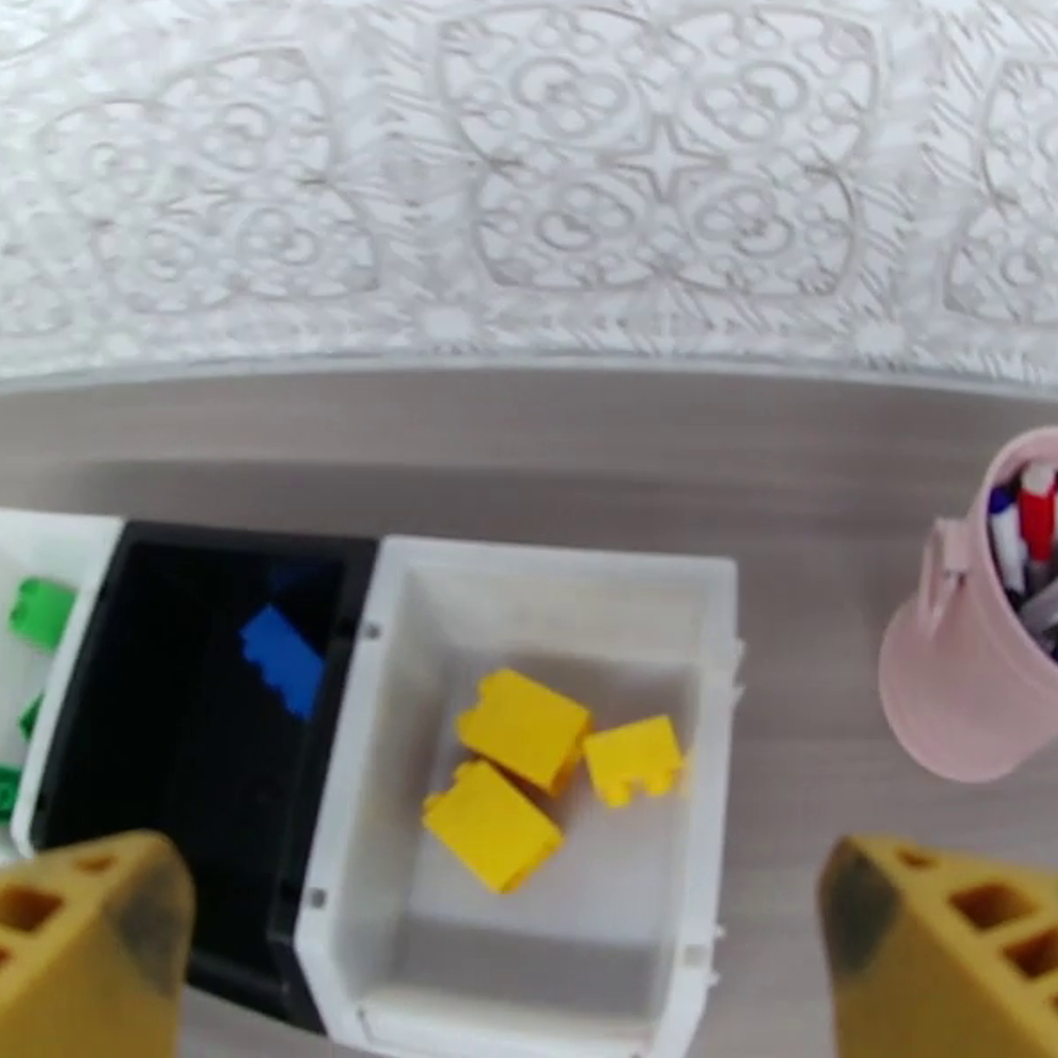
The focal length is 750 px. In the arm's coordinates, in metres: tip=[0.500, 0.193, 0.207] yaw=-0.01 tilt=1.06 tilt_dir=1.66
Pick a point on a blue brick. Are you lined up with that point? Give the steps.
Blue brick: pixel (276, 659)
Where the gripper would land, going straight down: (606, 925)
Offset right in the picture ≈ -0.125 m
Offset up in the picture ≈ 0.103 m
Picture right, in the arm's axes = (cos(yaw), sin(yaw)) = (cos(-0.01), sin(-0.01)) = (1.000, -0.010)
Picture up, in the arm's axes = (-sin(yaw), cos(yaw)) = (0.010, 1.000)
Move = offset right * picture right + offset up * picture up = -0.125 * (1.000, -0.010) + 0.103 * (0.010, 1.000) = (-0.124, 0.104) m
Target = tip + move = (0.500, 0.193) + (-0.124, 0.104) = (0.376, 0.297) m
Distance to move = sqrt((-0.124)^2 + 0.104^2) = 0.162 m
Lined up (within 0.02 m)? 0.162 >= 0.02, so no
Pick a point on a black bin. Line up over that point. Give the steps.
Black bin: pixel (162, 741)
Where the gripper would land, going straight down: (606, 925)
Offset right in the picture ≈ -0.189 m
Offset up in the picture ≈ 0.071 m
Picture right, in the arm's axes = (cos(yaw), sin(yaw)) = (cos(-0.01), sin(-0.01)) = (1.000, -0.010)
Picture up, in the arm's axes = (-sin(yaw), cos(yaw)) = (0.010, 1.000)
Move = offset right * picture right + offset up * picture up = -0.189 * (1.000, -0.010) + 0.071 * (0.010, 1.000) = (-0.188, 0.073) m
Target = tip + move = (0.500, 0.193) + (-0.188, 0.073) = (0.312, 0.266) m
Distance to move = sqrt((-0.188)^2 + 0.073^2) = 0.202 m
Lined up before moving (within 0.02 m)? 0.202 >= 0.02, so no
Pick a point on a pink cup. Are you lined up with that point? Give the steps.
Pink cup: pixel (971, 706)
Where the gripper would land, going straight down: (606, 925)
Offset right in the picture ≈ 0.132 m
Offset up in the picture ≈ 0.052 m
Picture right, in the arm's axes = (cos(yaw), sin(yaw)) = (cos(-0.01), sin(-0.01)) = (1.000, -0.010)
Picture up, in the arm's axes = (-sin(yaw), cos(yaw)) = (0.010, 1.000)
Move = offset right * picture right + offset up * picture up = 0.132 * (1.000, -0.010) + 0.052 * (0.010, 1.000) = (0.133, 0.051) m
Target = tip + move = (0.500, 0.193) + (0.133, 0.051) = (0.633, 0.244) m
Distance to move = sqrt(0.133^2 + 0.051^2) = 0.142 m
Lined up (within 0.02 m)? 0.142 >= 0.02, so no
